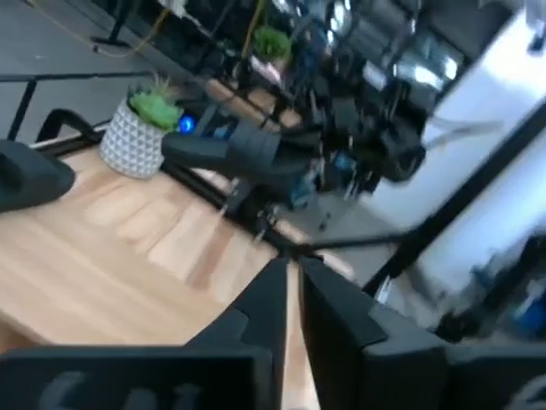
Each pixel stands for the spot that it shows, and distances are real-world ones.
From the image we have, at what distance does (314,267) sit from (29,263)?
1.384ft

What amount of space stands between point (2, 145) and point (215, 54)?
4446 mm

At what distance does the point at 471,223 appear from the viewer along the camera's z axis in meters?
4.441

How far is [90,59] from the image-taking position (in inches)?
135.89

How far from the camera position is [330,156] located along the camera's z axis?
58.1 cm

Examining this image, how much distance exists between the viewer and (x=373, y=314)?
0.228 feet

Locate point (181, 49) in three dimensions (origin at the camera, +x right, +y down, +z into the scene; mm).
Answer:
(-1139, -1922, 4513)

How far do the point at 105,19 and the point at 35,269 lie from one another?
5.075 meters

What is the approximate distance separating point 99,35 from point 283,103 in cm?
299.0

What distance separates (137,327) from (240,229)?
1.564 feet

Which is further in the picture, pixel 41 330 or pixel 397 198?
pixel 397 198

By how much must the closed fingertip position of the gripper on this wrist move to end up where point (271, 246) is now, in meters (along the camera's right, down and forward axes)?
(-0.011, 0.083, 0.807)

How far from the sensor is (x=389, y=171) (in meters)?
0.560

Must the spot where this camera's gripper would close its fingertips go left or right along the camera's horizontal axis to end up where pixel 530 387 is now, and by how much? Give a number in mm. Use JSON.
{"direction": "right", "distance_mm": 20}

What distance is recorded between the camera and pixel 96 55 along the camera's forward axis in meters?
3.618

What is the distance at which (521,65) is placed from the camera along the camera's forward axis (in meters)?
4.609

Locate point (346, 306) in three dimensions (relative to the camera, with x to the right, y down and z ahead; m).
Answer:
(0.014, 0.020, 0.073)

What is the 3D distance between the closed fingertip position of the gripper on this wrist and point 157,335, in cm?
38.3

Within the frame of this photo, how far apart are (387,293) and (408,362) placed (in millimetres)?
928

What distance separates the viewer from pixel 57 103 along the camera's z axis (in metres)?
2.478

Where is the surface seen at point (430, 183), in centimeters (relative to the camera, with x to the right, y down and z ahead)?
(203.7, -27.3, 487.1)

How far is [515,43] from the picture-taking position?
4614 millimetres

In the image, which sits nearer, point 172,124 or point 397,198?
point 172,124

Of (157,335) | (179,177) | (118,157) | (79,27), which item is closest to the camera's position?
(157,335)

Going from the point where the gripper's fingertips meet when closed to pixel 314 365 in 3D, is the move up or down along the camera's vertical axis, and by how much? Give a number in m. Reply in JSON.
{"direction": "down", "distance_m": 0.018}

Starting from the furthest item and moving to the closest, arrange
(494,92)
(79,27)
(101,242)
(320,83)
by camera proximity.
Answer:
(494,92)
(79,27)
(320,83)
(101,242)
